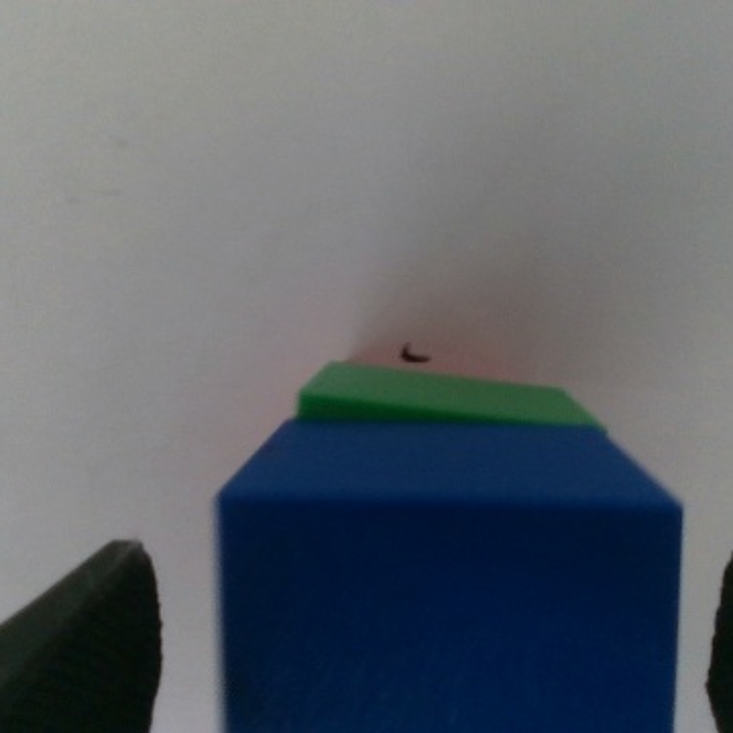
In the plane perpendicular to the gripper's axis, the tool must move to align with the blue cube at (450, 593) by 2 mm right and 0 mm up.
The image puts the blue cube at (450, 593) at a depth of 122 mm.
